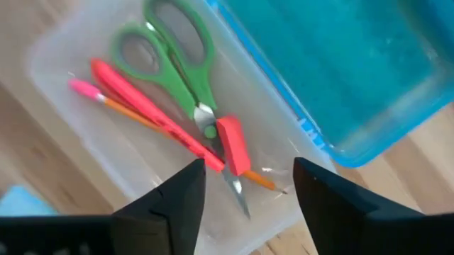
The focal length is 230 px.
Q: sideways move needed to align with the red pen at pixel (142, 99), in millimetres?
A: left: 83 mm
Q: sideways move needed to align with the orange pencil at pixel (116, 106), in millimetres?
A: left: 107 mm
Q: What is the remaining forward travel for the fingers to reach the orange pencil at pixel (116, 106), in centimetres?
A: approximately 9.1 cm
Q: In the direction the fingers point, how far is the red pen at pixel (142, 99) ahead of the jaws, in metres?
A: approximately 0.087 m
